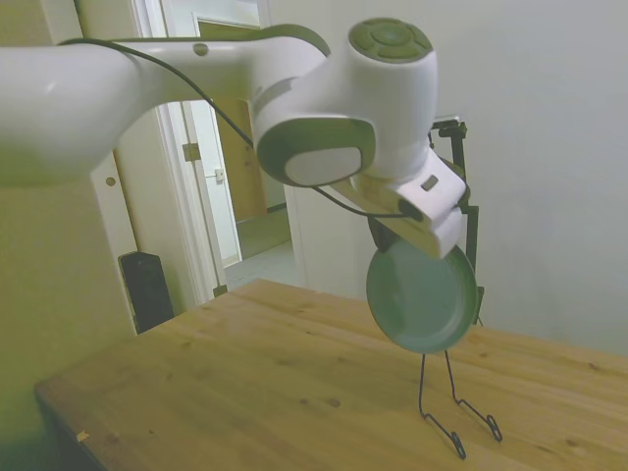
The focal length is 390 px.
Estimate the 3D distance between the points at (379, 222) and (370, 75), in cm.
25.7
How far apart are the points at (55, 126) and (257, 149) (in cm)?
15.6
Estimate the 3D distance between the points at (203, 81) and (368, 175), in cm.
19.5
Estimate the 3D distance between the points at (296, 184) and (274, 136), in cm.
5.4
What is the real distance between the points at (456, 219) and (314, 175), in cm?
18.0
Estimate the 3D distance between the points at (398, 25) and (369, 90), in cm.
6.3
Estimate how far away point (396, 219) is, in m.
0.481
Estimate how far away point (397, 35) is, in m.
0.315
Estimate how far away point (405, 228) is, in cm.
47.9
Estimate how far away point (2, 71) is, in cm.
27.7
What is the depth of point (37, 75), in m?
0.286
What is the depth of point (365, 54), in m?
0.306
